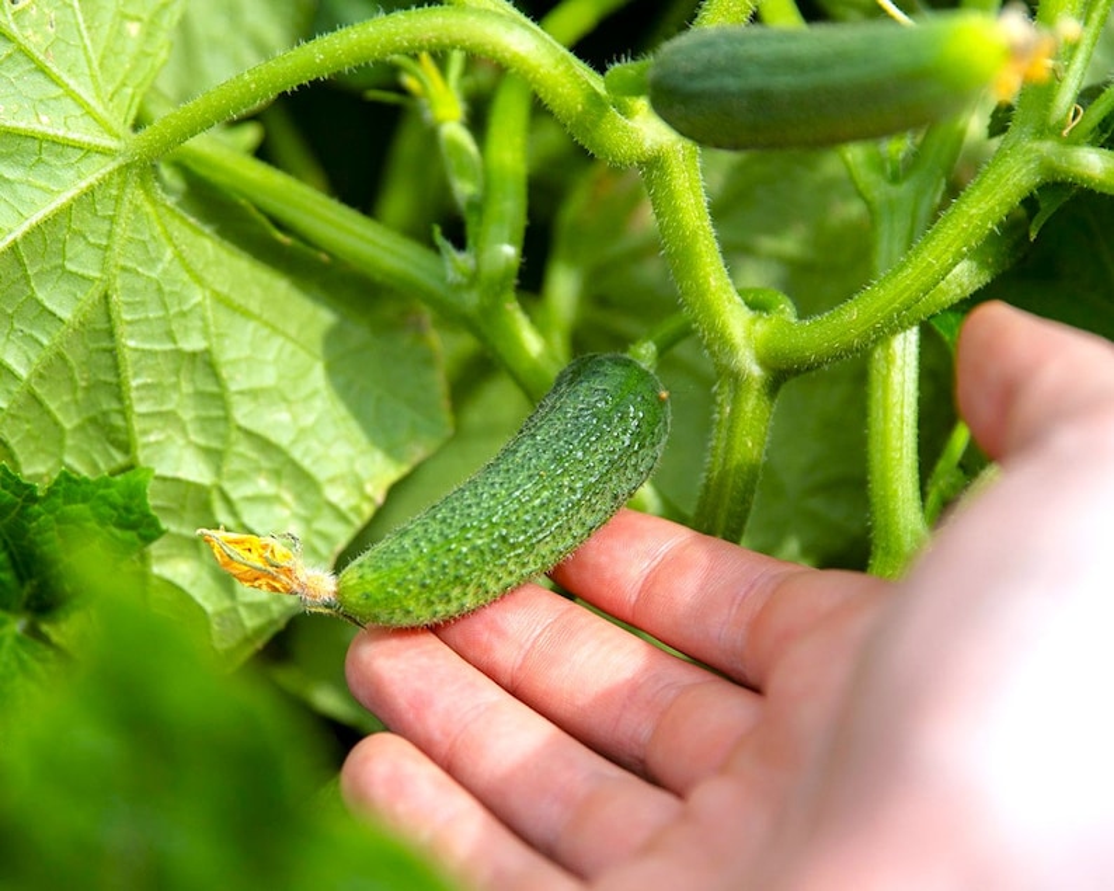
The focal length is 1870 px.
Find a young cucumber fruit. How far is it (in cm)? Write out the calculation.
Pixel: (839, 76)
Endpoints: (651, 98), (1052, 51)
Span in pixels = √((1052 - 651)² + (98 - 51)²) = 404 px
Real span ≈ 7.0 cm
Depth = focal length · real span / span in pixels = 1870 · 7.0 / 404 = 32.4 cm
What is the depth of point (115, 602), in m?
0.283
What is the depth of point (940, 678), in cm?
30.2
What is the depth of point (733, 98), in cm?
33.8
